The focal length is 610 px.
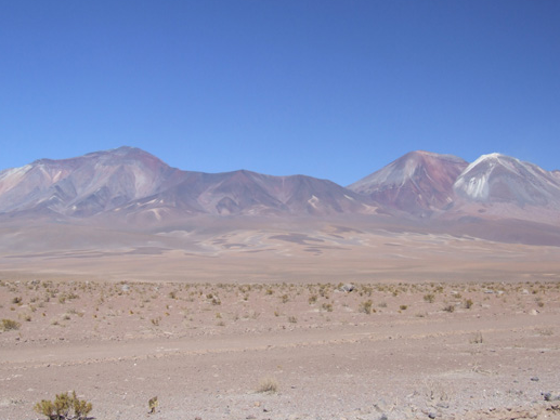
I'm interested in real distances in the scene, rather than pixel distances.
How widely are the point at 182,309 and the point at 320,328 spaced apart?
6.87 metres

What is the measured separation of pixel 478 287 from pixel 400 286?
5200 mm

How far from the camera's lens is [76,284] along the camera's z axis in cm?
3957

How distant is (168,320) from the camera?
2085cm

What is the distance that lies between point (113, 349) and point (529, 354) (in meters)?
9.91

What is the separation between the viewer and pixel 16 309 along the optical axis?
2317 centimetres

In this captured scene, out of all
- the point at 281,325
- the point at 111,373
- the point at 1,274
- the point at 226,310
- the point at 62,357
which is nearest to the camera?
the point at 111,373

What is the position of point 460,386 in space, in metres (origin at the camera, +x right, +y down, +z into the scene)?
(2.99, 2.93, 10.03)

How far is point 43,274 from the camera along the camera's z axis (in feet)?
196

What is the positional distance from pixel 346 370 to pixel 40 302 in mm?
17302

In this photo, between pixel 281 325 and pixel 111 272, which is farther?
pixel 111 272

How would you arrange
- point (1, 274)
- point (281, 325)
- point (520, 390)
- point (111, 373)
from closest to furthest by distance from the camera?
point (520, 390) < point (111, 373) < point (281, 325) < point (1, 274)

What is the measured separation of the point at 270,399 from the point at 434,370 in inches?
153

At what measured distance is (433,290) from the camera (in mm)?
33907

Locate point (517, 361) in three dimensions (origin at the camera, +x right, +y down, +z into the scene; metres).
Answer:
(4.95, 3.16, 12.65)

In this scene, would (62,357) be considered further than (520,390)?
Yes

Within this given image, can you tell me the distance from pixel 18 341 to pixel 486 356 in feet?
39.0

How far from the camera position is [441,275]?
58574 mm

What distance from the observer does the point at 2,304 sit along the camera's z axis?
24.3 meters

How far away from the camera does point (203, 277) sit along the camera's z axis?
185ft

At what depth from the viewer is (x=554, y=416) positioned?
7951mm

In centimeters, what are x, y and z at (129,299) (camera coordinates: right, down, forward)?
(-668, 397, 2706)

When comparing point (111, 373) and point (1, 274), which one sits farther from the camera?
point (1, 274)
